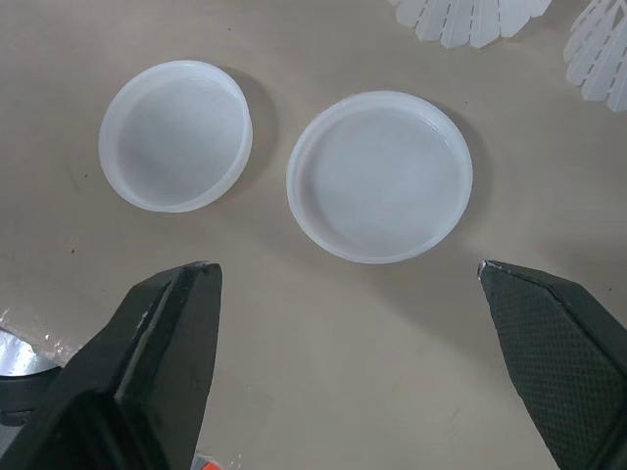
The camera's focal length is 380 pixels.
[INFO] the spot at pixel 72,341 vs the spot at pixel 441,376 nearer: the spot at pixel 441,376
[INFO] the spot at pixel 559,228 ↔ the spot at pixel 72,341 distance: 188 millimeters
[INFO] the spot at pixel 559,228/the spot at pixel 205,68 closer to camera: the spot at pixel 559,228
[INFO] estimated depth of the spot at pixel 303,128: 155 millimeters
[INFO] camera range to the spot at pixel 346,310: 135 millimeters
